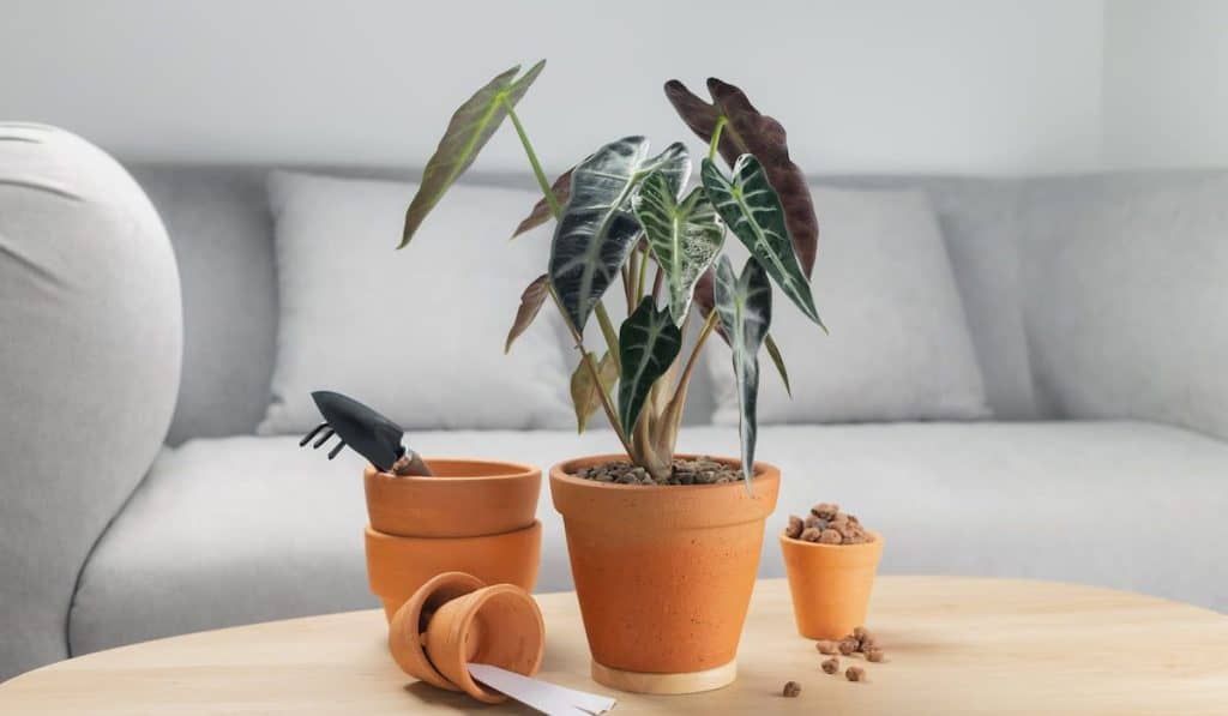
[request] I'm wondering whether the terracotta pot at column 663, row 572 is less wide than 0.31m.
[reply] yes
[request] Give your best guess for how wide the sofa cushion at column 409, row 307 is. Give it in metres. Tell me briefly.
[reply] Roughly 0.42m.
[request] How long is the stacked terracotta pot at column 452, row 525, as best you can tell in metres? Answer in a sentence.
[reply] It measures roughly 0.12m.
